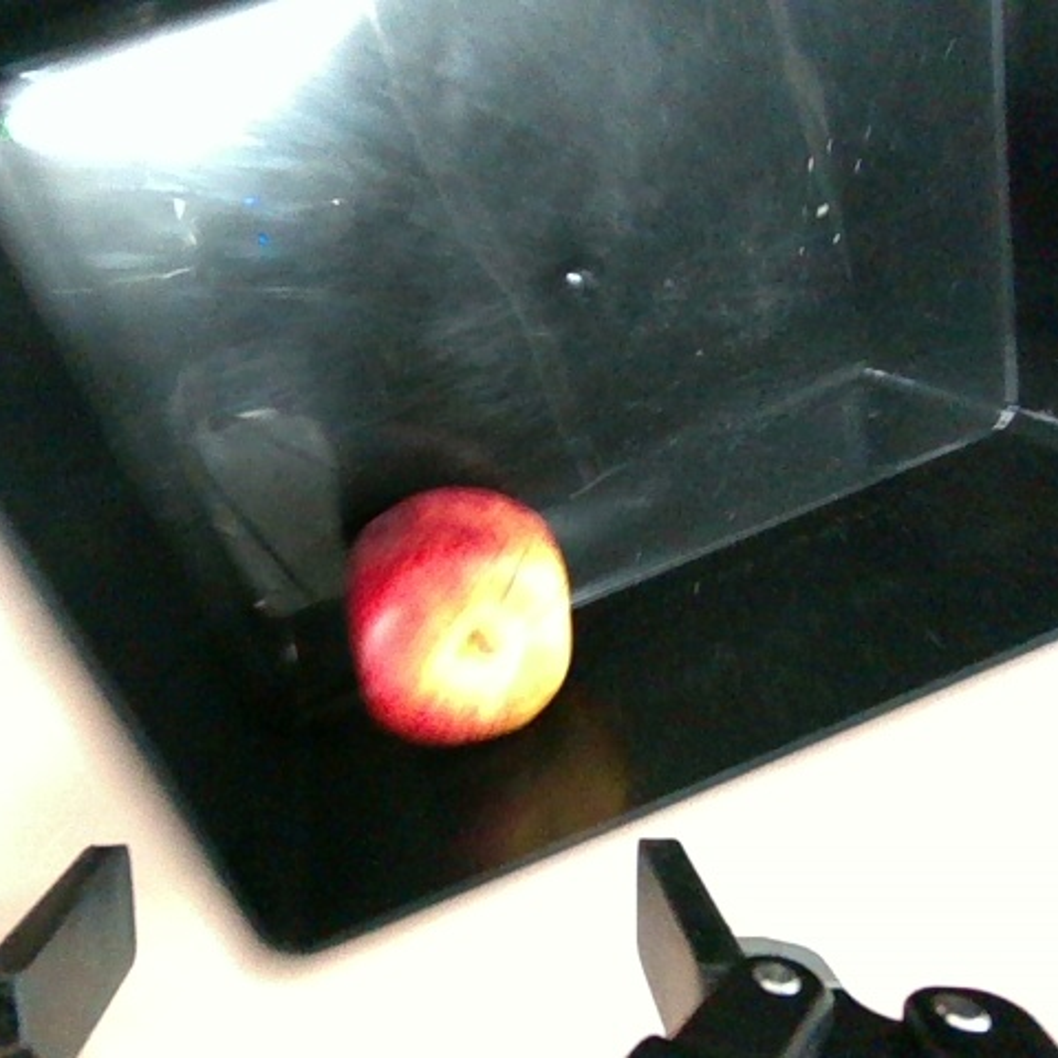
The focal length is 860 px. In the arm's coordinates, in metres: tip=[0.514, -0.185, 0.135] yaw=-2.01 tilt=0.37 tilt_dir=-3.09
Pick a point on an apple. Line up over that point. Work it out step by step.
Apple: at (459, 578)
Spot straight below the gripper: (349, 631)
Gap right in the image ≈ 0.032 m
Gap up in the image ≈ 0.016 m
Image right, in the arm's axes = (cos(yaw), sin(yaw)) = (cos(-2.01), sin(-2.01)) = (-0.425, -0.905)
Image up, in the arm's axes = (-sin(yaw), cos(yaw)) = (0.905, -0.425)
Move = gap right × image right + gap up × image up = 0.032 × (-0.425, -0.905) + 0.016 × (0.905, -0.425) = (0.001, -0.036) m
Goal = tip + move = (0.514, -0.185) + (0.001, -0.036) = (0.515, -0.221) m
Distance to move = √(0.001² + (-0.036)²) = 0.036 m
Lined up before moving (within 0.02 m)? 0.036 ≥ 0.02, so no
